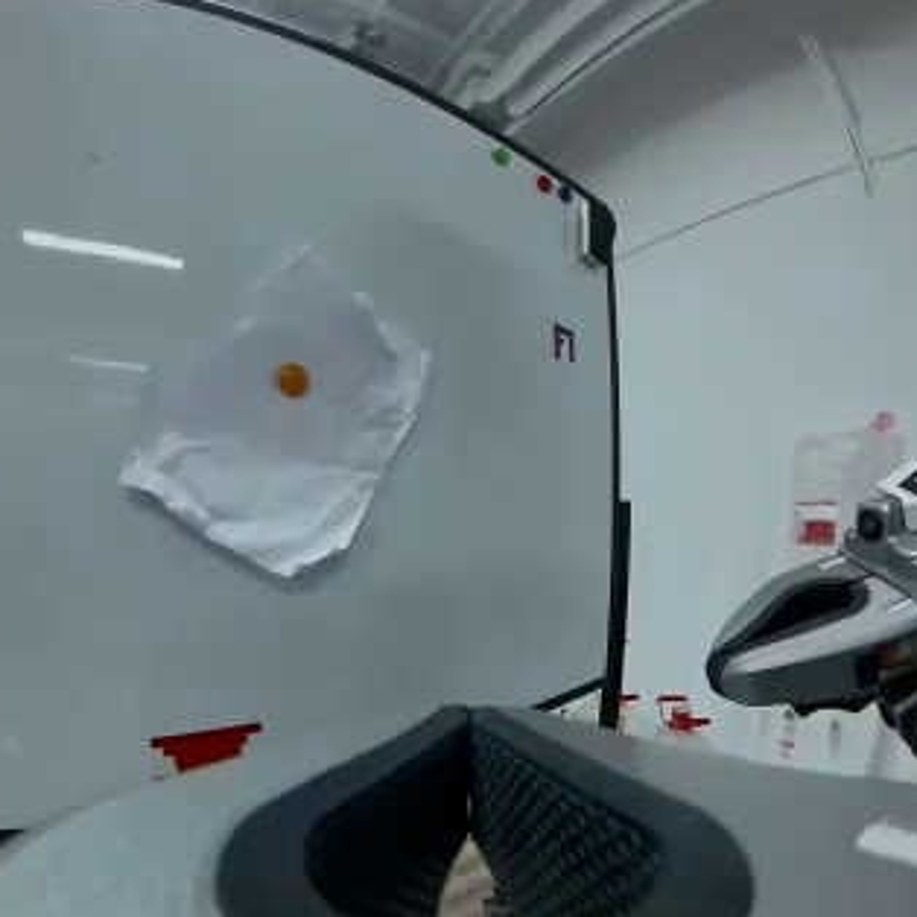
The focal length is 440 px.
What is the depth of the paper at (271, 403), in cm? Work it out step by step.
Real size ≈ 21.9 cm
Endpoints: (196, 352), (382, 478)
Size in the image = √((382 - 196)² + (478 - 352)²) = 225 px
Depth = focal length × real size / size in the image = 440 × 21.9 / 225 = 42.8 cm
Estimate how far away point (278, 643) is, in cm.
40.4
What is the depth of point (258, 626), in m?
0.39
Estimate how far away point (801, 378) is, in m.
1.08
